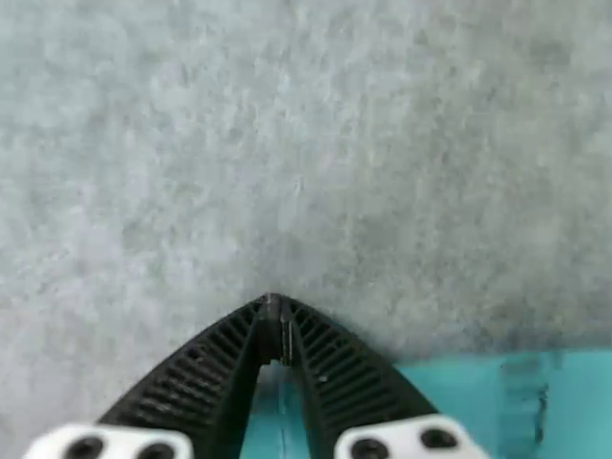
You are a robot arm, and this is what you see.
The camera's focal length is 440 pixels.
So how far away from us is the spot at pixel <407, 347> in this picture in millimeters?
Answer:
123 mm.
Using depth, how far is the spot at pixel <407, 347> from the spot at pixel <52, 404> in millimeters?
Answer:
99 mm.
Please tell me the depth of the spot at pixel <299, 151> as seen from the camera. Use millimeters.
Answer:
117 mm.
For the log: distance between the spot at pixel <406, 228> and the spot at pixel <439, 367> in millimeters?
Answer:
38 mm.
From the camera's point of view, is the spot at pixel <406, 228> more than 50 mm away?
Answer:
Yes.
